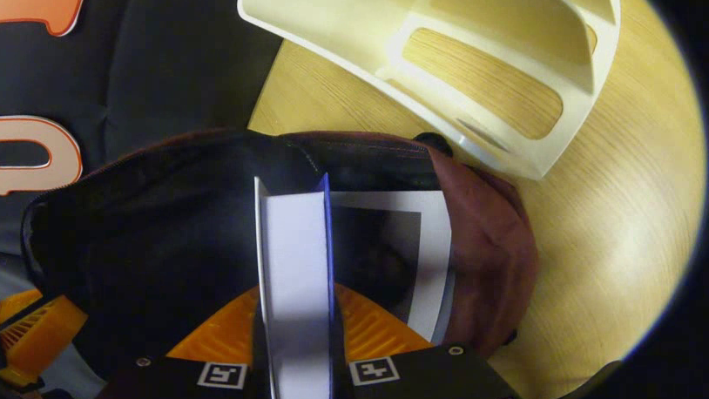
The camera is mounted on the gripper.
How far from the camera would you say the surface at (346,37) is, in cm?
~23.7 centimeters
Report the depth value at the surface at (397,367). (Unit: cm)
~7.1 centimeters
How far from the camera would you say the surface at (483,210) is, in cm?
~19.6 centimeters
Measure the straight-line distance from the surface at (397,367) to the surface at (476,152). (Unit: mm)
~94 millimeters
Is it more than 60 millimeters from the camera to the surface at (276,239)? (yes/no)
yes
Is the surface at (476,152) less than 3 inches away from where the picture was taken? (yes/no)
no
